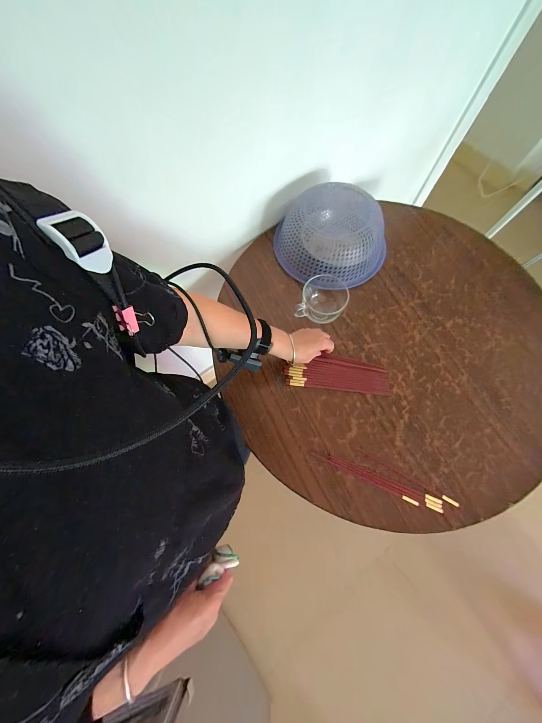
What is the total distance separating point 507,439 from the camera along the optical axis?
0.523 m

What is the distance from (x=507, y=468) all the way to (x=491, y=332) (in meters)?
0.317

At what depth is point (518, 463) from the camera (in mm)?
505

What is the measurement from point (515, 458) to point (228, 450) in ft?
1.983

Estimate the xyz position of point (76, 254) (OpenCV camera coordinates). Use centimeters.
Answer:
(-13.4, -7.4, 16.4)

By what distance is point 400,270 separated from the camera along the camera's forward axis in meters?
0.661

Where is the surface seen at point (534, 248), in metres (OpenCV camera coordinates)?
(1.363, -0.583, 1.241)

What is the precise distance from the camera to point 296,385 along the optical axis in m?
0.561

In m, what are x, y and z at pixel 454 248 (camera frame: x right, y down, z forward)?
(0.520, -0.321, 0.681)

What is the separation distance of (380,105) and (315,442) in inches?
35.46

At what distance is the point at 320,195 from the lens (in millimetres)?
640

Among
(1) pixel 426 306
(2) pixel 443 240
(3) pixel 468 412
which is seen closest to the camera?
(3) pixel 468 412

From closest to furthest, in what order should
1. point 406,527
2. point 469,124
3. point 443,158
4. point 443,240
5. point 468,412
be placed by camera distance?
point 406,527, point 468,412, point 443,240, point 469,124, point 443,158

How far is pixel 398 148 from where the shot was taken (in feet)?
2.768

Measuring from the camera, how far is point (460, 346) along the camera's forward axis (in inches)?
23.14

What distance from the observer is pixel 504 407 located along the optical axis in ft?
1.783

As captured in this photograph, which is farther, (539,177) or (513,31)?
(539,177)

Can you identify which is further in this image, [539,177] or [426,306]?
[539,177]

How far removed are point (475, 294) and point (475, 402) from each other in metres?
0.294

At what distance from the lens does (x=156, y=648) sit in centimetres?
28.0

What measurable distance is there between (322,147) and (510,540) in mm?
2078

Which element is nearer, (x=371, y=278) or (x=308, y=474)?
(x=308, y=474)

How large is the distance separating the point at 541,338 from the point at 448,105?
80.7cm
